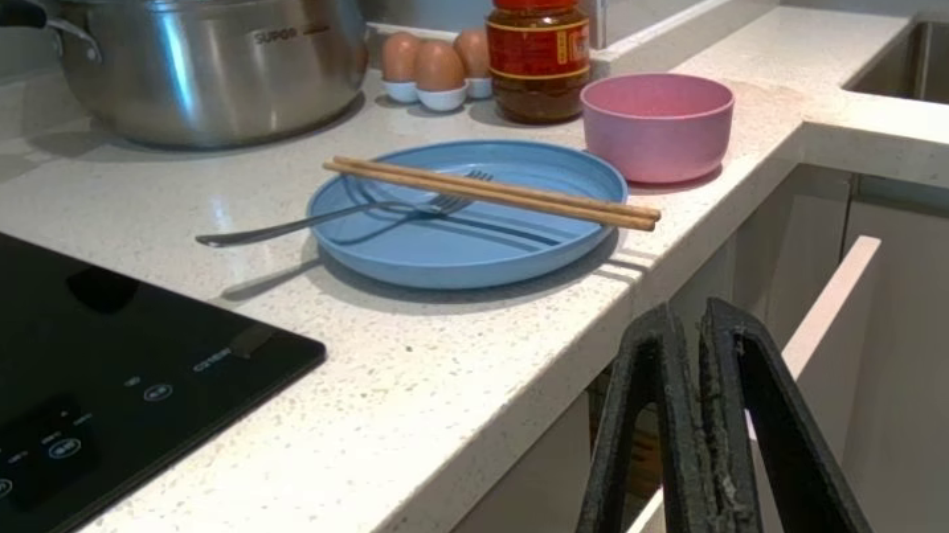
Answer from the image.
Prompt: Based on this photo, what's the distance between the pot near (213, 60) and the pink bowl near (647, 123), in centimetres?
Response: Best guess: 32.5 centimetres.

Prompt: What's the pink bowl near (647, 123)'s width, in centimetres?
Response: I'd estimate 10.4 centimetres.

